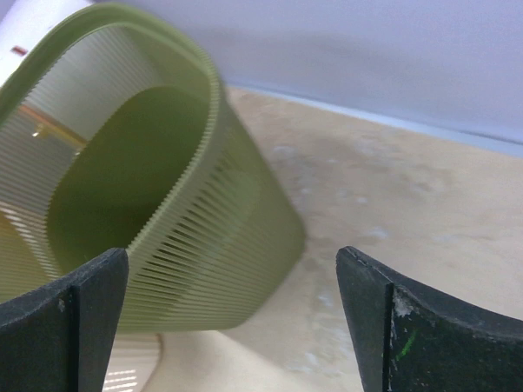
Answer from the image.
- Euclidean distance, fingertips → the green bin at (107, 160)? Give it in m. Number only.
= 0.348
